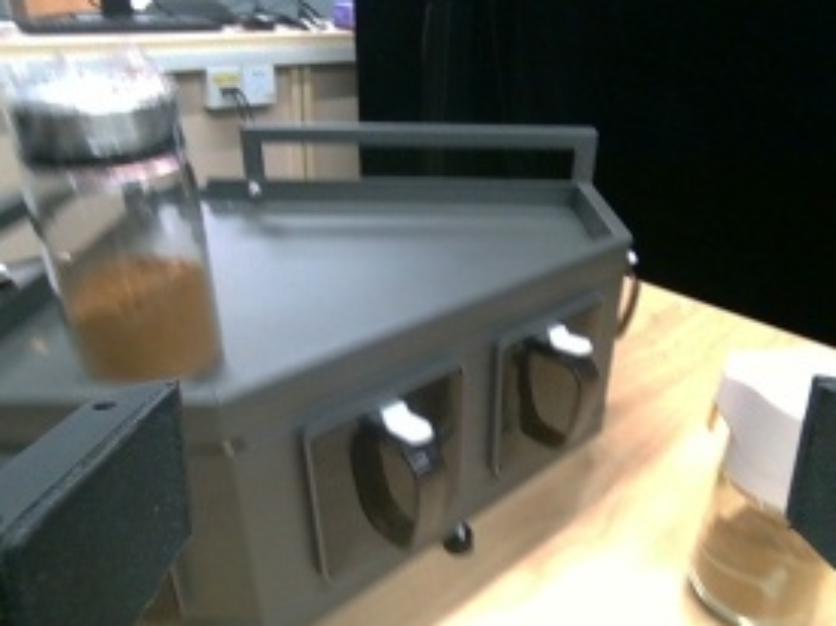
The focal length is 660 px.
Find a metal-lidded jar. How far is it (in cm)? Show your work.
Location: (117, 214)
Edges: (41, 237), (198, 201)
Size in the image = sqrt((198 - 41)^2 + (237 - 201)^2) = 161 px
Actual size: about 4.5 cm
Distance = focal length * actual size / size in the image = 660 * 4.5 / 161 = 18.4 cm
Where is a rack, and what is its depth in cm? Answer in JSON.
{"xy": [381, 256], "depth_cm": 33.4}
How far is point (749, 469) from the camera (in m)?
0.236
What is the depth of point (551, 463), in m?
0.360
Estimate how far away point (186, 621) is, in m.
0.228
